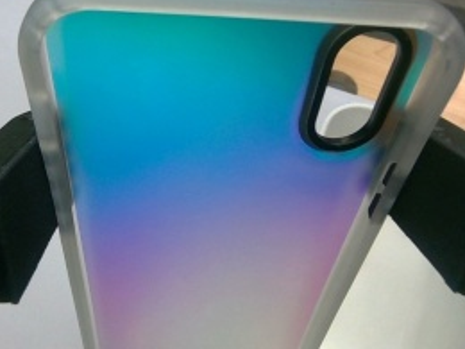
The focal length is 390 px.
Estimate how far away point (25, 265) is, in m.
0.078
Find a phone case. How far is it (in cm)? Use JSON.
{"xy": [222, 213], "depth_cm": 9.1}
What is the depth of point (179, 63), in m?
0.071
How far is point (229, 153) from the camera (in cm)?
8.2
